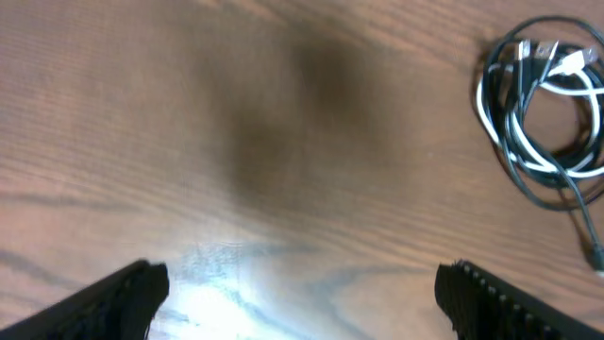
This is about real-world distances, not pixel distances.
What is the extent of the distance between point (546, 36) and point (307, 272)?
0.326 metres

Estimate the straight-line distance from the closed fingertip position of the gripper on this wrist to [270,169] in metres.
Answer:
0.164

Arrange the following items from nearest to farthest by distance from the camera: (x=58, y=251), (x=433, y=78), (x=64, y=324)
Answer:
(x=64, y=324) → (x=58, y=251) → (x=433, y=78)

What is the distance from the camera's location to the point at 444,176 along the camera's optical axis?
0.892ft

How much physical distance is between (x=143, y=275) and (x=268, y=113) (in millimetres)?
187

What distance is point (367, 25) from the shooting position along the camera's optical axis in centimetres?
27.9

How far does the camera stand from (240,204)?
0.248m

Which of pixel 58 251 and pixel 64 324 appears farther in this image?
pixel 58 251

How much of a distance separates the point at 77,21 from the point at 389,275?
0.331 m

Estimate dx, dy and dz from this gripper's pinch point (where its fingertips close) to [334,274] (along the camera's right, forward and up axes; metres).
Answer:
(0.026, 0.156, -0.051)

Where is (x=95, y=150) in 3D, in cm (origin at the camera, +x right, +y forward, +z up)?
(-16.4, 23.8, 1.6)

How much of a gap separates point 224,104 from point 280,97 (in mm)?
48

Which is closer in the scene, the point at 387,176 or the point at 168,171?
the point at 168,171

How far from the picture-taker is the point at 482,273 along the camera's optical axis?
0.083 metres

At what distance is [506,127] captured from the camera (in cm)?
26.0

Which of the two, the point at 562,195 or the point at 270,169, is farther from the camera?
the point at 562,195

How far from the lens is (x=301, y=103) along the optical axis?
26.3cm

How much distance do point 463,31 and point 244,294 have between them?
1.011 ft

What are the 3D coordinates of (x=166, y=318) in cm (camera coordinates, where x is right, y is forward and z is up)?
(-10.5, 23.2, -11.3)

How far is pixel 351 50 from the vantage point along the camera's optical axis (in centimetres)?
27.4

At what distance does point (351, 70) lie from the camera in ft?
0.891

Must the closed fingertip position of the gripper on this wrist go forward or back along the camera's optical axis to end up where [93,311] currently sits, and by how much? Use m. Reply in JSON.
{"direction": "back", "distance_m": 0.027}

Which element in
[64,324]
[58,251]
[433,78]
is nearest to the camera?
[64,324]

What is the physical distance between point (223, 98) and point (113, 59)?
0.093m

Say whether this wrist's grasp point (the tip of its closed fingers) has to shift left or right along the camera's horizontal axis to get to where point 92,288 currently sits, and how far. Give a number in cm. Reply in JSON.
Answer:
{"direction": "left", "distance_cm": 5.0}

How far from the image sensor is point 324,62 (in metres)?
0.269

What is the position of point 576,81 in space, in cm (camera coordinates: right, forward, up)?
(24.4, 27.3, 8.0)
